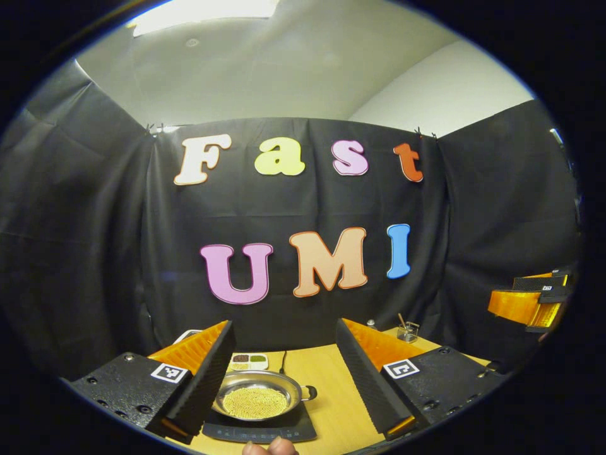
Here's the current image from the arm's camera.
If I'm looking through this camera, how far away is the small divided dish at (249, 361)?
Approximately 25.4 inches.

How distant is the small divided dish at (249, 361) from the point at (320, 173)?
Approximately 38.3 inches.

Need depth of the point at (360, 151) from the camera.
Approximately 36.0 inches.

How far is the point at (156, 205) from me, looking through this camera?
Approximately 28.4 inches.

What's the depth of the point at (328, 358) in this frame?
Approximately 26.7 inches.

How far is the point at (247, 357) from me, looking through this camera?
Approximately 26.5 inches.

